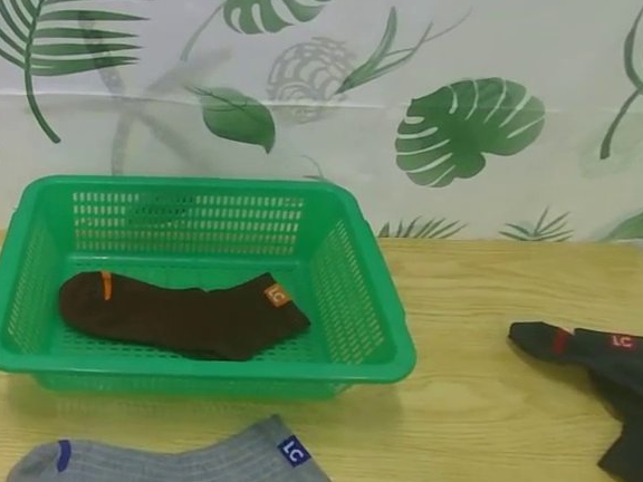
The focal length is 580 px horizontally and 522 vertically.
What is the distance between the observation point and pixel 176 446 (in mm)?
484

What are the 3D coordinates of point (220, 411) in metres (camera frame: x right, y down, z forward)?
(-0.090, 0.174, 0.528)

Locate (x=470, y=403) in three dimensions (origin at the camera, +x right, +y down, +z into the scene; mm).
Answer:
(133, 169, 605)

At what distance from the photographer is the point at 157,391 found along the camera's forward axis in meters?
0.53

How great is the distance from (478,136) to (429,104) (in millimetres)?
75

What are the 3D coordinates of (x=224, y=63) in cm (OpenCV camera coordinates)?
(-8.7, -18.1, 53.3)

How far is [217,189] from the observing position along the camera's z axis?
61.7 centimetres

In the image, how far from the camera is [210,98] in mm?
554

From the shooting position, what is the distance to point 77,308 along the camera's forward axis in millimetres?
556

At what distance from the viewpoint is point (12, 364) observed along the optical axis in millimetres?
407

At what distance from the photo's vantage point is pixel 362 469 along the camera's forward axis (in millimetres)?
522

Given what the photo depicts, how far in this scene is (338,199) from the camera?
0.63 meters

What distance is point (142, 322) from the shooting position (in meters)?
0.57

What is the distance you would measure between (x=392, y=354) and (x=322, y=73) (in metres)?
0.29

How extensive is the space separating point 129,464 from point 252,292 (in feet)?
0.78
